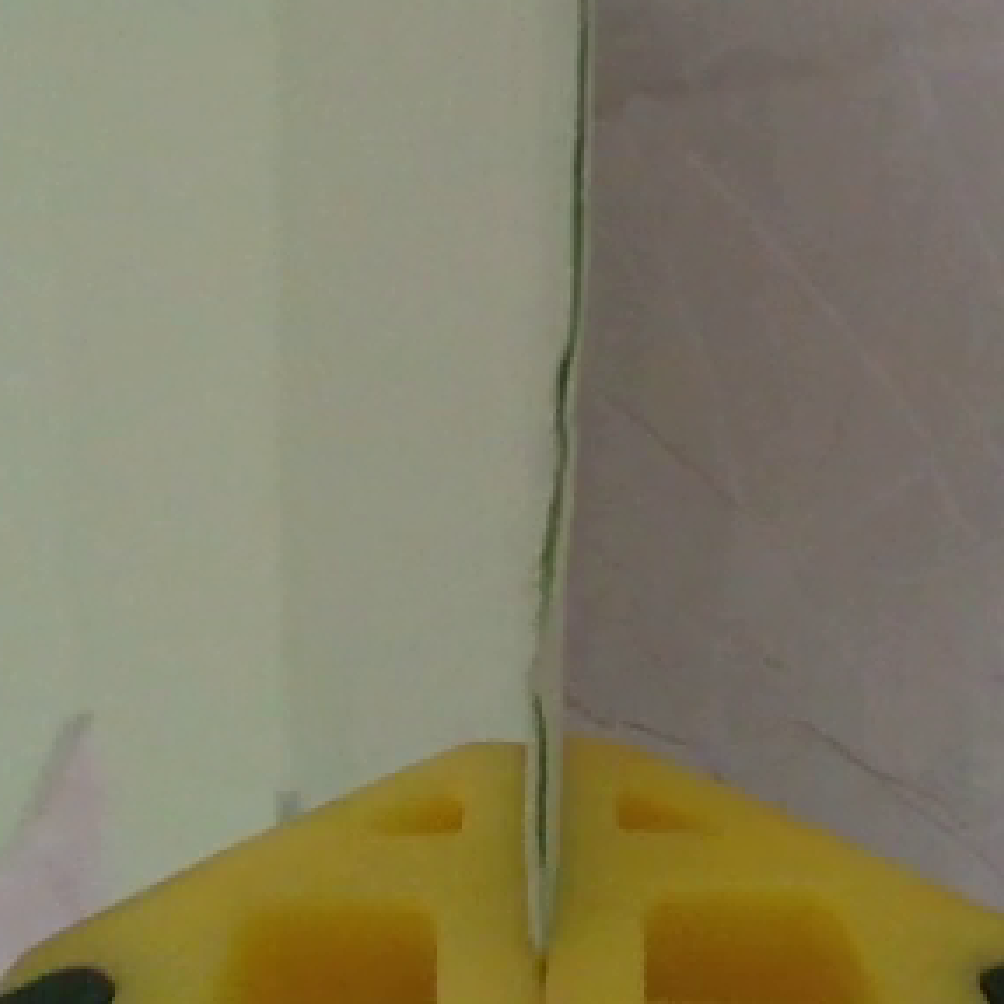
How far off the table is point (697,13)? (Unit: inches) 0.0 inches
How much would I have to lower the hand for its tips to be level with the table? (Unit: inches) 3.9 inches
